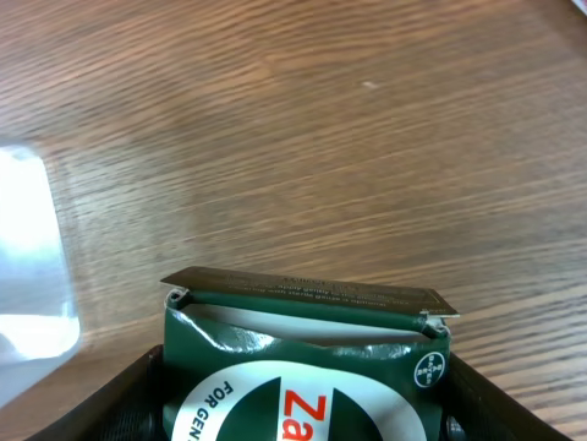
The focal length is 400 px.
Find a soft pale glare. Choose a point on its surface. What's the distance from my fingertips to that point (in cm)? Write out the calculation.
Where the fingertips would meet: pixel (308, 364), depth ≈ 9.5 cm
Soft pale glare: pixel (42, 336), depth ≈ 20.3 cm
Forward = object depth - fingertip depth = 20.3 - 9.5 = 10.8 cm
Right of the fingertips ≈ -13.8 cm
Down from the fingertips ≈ 2.6 cm
Distance = sqrt(forward^2 + right^2 + down^2) = sqrt(10.8^2 + (-13.8)^2 + 2.6^2) = 17.7 cm
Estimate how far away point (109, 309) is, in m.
0.197
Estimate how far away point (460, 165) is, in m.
0.168
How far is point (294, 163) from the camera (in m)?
0.177
